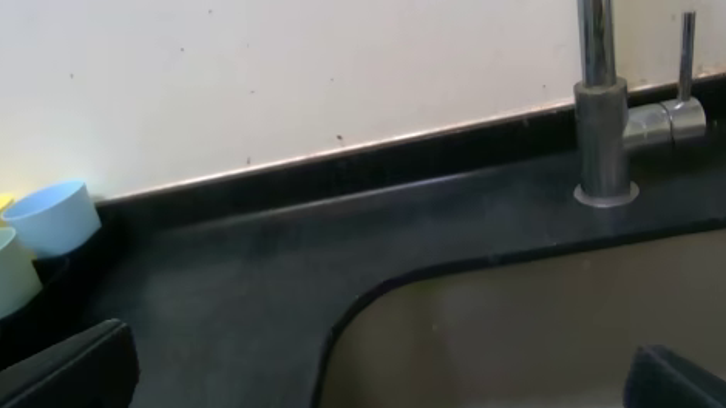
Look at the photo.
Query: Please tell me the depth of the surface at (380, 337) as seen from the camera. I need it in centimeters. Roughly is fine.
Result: about 37 centimeters
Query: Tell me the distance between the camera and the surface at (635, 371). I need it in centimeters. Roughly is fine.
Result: about 10 centimeters
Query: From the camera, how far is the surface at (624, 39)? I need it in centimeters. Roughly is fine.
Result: about 44 centimeters
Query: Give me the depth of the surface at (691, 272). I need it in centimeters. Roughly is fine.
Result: about 35 centimeters
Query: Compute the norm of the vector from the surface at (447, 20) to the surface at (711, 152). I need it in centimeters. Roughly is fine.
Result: about 25 centimeters
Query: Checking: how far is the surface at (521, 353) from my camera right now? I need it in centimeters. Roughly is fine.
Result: about 40 centimeters
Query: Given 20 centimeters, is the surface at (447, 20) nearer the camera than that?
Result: no
